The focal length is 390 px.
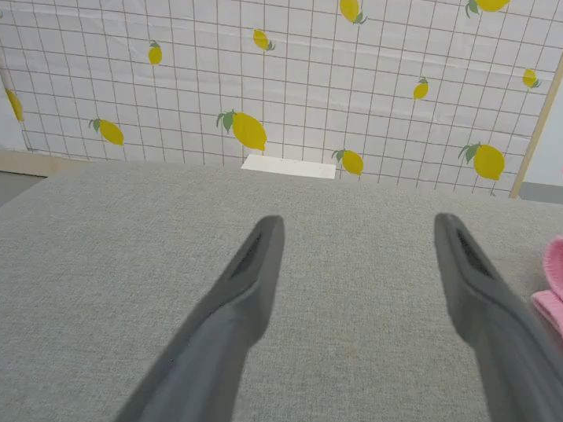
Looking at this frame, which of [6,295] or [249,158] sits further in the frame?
[249,158]

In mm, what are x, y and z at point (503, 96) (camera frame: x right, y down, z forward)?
(496, -260, 788)

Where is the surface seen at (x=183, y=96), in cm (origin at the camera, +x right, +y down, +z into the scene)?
(-22.6, -27.1, 93.4)

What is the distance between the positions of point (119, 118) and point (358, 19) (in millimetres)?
621

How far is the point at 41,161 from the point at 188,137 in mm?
432

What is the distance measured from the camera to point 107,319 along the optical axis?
0.262 metres

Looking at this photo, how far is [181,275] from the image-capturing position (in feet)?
0.965

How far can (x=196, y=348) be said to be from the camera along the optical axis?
0.238 feet

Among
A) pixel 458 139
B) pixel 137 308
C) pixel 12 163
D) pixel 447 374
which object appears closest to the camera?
pixel 447 374

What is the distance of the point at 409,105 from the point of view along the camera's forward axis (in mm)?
841

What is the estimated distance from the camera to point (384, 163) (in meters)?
0.930

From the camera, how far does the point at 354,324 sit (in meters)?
0.251

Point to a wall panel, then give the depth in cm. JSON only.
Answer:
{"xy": [282, 49], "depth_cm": 83.0}

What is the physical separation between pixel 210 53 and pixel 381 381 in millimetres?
817

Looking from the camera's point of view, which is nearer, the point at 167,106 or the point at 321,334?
the point at 321,334

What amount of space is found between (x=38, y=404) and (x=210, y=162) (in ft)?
2.751

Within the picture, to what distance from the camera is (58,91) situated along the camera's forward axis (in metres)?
0.986

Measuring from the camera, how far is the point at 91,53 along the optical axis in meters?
0.918
